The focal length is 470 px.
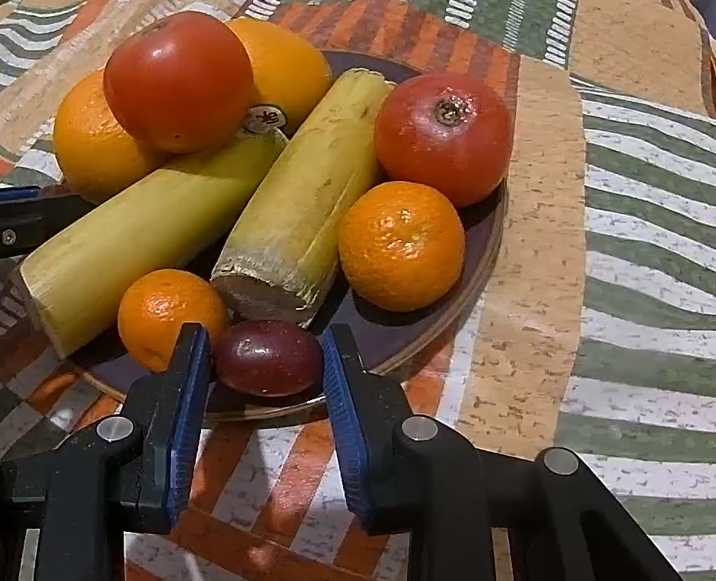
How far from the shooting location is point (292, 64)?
0.17m

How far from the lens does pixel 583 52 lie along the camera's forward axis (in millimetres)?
264

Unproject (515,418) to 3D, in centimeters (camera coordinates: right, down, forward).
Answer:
(4.9, 3.9, 13.6)

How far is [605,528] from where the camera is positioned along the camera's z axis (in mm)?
62

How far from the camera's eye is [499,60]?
252 millimetres

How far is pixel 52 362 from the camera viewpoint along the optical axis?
0.15 meters

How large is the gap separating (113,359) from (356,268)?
3.33 inches

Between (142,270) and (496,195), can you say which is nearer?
(142,270)

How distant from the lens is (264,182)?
0.15m

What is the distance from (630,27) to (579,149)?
0.18 metres

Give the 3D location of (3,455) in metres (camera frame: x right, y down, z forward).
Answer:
(-0.115, 0.062, 0.122)

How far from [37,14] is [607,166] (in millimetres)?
484

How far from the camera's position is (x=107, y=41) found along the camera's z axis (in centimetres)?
27.2

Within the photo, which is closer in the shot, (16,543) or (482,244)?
(16,543)

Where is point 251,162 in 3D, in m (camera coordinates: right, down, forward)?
(-0.037, -0.045, 0.161)

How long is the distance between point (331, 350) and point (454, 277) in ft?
0.14

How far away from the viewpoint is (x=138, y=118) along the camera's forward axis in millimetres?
132

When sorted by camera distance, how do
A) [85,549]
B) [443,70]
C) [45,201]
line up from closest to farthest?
[85,549] → [45,201] → [443,70]

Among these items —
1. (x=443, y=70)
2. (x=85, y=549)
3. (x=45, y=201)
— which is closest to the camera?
(x=85, y=549)

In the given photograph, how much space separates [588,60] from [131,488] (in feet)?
1.07

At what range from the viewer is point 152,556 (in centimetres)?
11.2

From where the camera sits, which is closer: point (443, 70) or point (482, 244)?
point (482, 244)

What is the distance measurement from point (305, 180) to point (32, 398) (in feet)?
0.41
